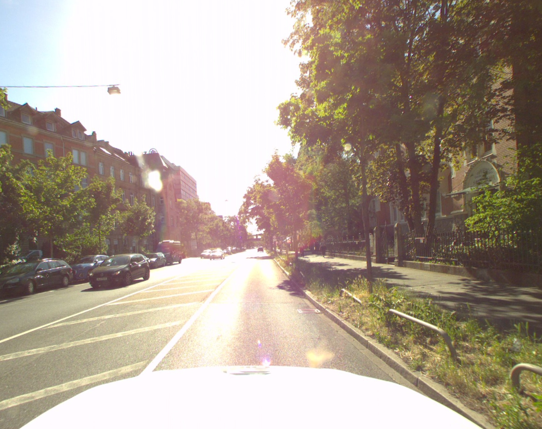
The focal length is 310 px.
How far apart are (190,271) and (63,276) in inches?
305

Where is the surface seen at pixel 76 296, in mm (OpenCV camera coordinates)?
(-7307, 3006, 10802)

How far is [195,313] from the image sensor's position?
7.12 metres

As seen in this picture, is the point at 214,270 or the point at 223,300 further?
the point at 214,270

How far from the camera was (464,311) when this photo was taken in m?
5.42

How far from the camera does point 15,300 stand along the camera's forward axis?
10.6 meters

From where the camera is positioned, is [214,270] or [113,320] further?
[214,270]

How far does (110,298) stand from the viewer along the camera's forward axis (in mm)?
9579

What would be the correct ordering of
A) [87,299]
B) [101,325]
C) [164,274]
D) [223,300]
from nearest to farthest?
[101,325]
[223,300]
[87,299]
[164,274]

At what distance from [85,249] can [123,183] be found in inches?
903

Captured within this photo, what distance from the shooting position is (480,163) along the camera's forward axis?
17011 millimetres

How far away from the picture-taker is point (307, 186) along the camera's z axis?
18442 mm

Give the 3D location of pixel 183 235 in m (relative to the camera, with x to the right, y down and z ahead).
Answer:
(-22.36, 5.14, 77.05)

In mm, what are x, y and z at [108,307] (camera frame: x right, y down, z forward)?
(-4542, 2531, 8069)

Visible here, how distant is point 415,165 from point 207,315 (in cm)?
943

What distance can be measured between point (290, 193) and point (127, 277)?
11388 mm

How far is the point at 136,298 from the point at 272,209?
13.6 m

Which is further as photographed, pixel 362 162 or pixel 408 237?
pixel 408 237

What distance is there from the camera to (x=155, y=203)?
191 ft

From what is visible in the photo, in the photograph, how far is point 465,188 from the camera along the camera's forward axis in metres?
18.0

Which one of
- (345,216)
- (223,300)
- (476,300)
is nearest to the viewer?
(476,300)

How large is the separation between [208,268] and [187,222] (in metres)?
56.5

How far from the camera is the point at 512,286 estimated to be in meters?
7.90
